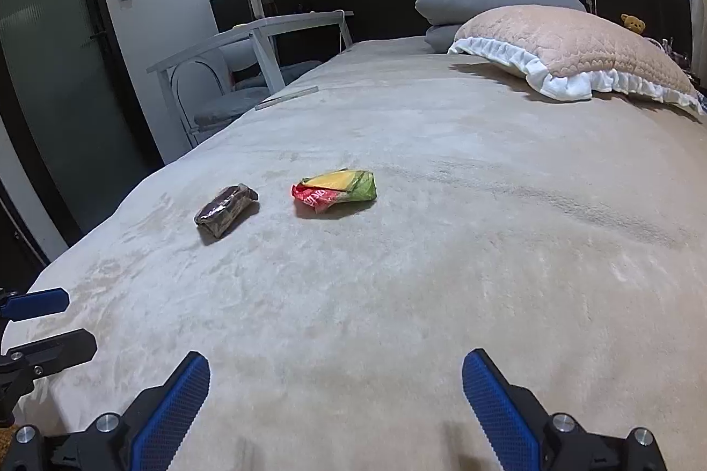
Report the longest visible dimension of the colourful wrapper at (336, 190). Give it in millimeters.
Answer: Roughly 68 mm.
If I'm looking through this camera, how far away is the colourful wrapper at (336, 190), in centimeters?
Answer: Roughly 26.3 cm.
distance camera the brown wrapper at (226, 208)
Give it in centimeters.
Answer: Roughly 28.5 cm.
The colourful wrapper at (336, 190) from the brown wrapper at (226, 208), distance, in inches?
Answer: Roughly 4.0 in.
